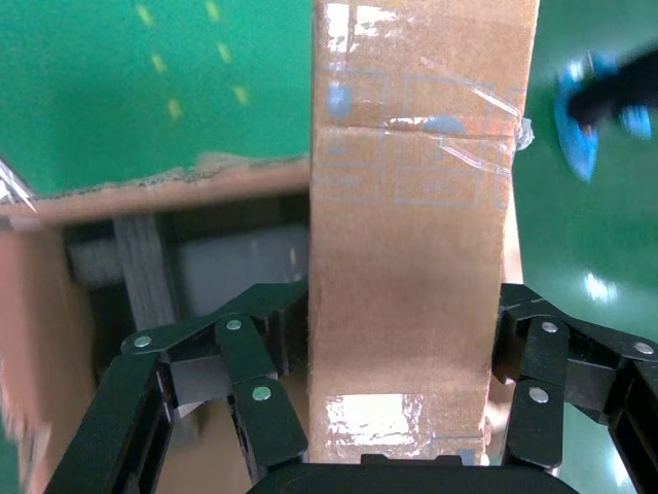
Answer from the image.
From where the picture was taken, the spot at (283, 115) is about 54.9 cm away.
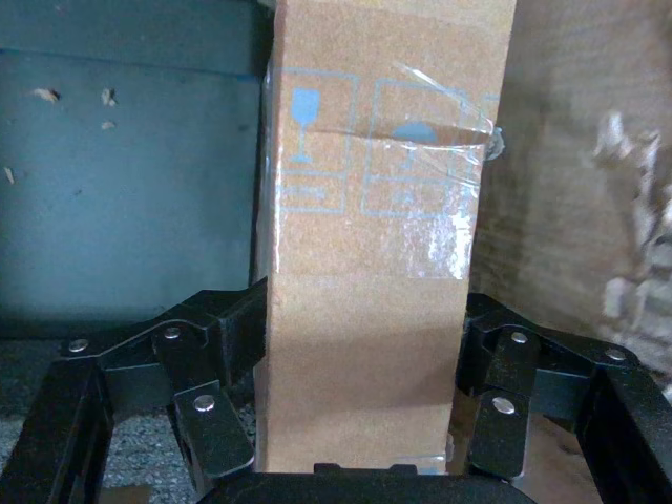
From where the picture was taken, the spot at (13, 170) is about 28.1 cm away.
